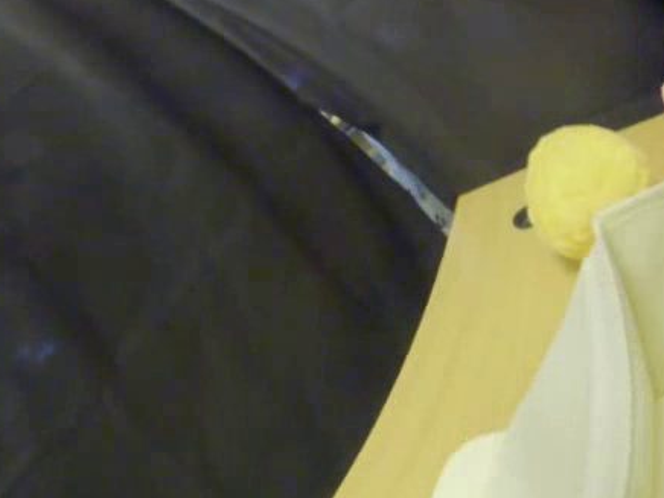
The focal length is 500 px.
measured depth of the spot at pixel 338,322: 735 millimeters.
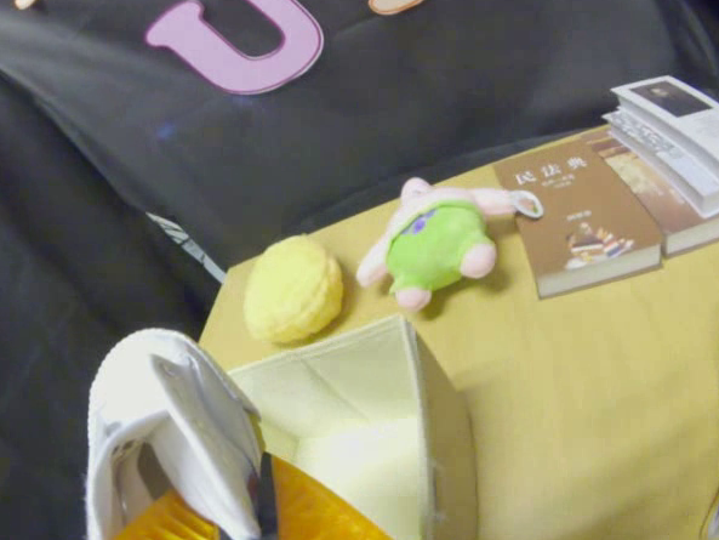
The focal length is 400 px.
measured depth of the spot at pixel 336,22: 642 millimeters.
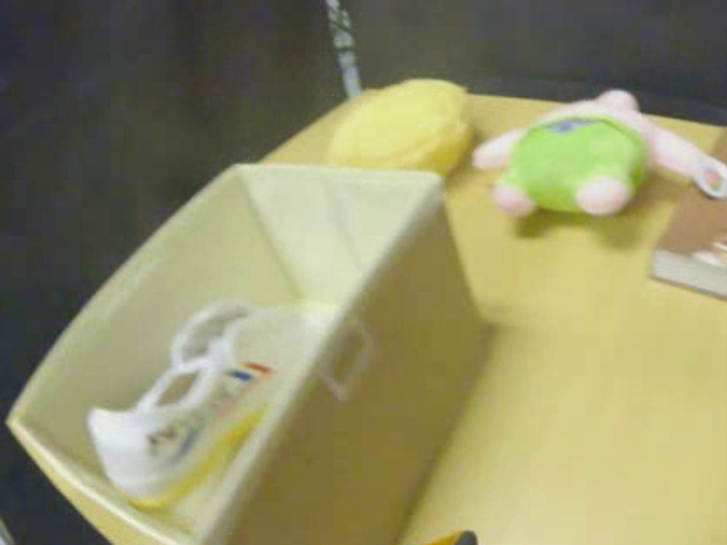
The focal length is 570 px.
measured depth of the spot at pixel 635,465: 333 millimeters.
